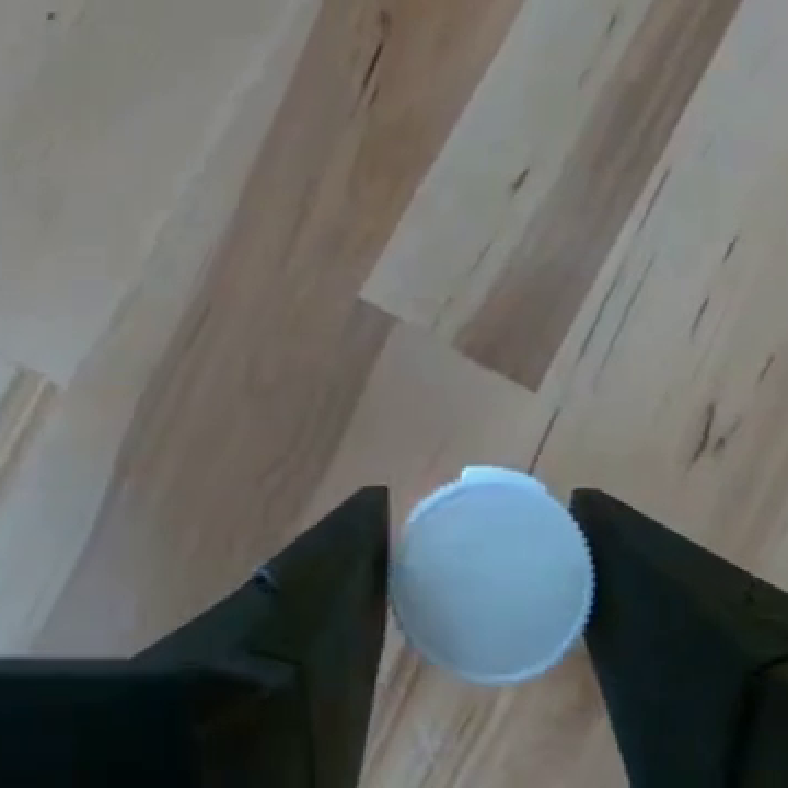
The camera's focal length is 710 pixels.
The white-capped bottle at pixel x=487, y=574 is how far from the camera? Maybe 9.2 centimetres.
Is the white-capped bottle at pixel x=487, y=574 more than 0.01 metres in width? yes
